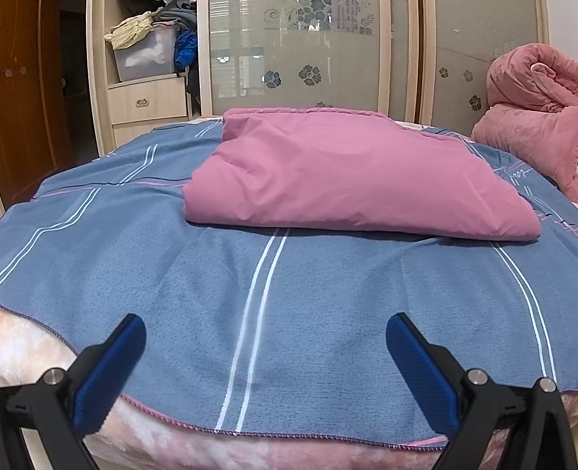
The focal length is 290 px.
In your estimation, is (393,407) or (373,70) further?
(373,70)

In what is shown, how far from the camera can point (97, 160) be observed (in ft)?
1.79

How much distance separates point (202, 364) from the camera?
7.22 inches

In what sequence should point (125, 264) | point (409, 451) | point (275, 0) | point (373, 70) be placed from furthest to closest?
point (373, 70) → point (275, 0) → point (125, 264) → point (409, 451)

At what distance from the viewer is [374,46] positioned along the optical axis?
102.1cm

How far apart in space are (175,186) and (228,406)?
1.101ft

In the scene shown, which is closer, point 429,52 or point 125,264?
point 125,264

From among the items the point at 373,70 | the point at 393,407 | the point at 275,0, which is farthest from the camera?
the point at 373,70

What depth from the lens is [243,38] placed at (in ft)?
3.32

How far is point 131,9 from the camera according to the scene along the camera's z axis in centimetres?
102.8

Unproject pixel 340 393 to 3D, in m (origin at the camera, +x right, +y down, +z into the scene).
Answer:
(0.036, 0.106, 0.175)

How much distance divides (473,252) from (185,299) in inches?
13.01

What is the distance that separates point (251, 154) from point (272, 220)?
0.10 meters

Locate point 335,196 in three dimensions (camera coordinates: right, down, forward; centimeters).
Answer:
(5.2, -4.2, 32.2)

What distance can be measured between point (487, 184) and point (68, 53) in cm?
294.5

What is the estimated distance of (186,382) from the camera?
0.557 ft

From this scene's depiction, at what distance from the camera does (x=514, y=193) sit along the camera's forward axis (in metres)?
0.35

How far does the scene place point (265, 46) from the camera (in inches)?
40.77

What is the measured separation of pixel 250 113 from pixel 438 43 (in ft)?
3.67

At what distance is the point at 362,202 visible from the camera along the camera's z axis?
0.32 meters

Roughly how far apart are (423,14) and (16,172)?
7.971ft

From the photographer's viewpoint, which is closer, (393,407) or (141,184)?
(393,407)

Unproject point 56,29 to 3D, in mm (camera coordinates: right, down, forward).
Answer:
(-1717, -1581, 1254)
